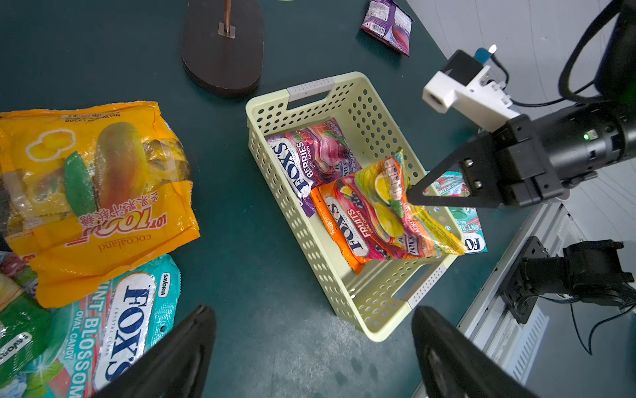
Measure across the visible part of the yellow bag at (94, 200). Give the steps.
True size ≈ 15.9 cm
Edges: (82, 110), (106, 281)
Size in pixels = √((106 − 82)² + (281 − 110)²) = 173 px
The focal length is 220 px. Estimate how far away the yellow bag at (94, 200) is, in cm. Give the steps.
Depth = focal length × true size ÷ size in pixels = 220 × 15.9 ÷ 173 = 20.2 cm
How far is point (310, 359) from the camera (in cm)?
27.7
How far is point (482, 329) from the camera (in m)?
0.383
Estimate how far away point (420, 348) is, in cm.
9.3
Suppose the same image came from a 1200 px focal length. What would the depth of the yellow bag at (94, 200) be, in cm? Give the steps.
Depth = focal length × true size ÷ size in pixels = 1200 × 15.9 ÷ 173 = 110.3 cm
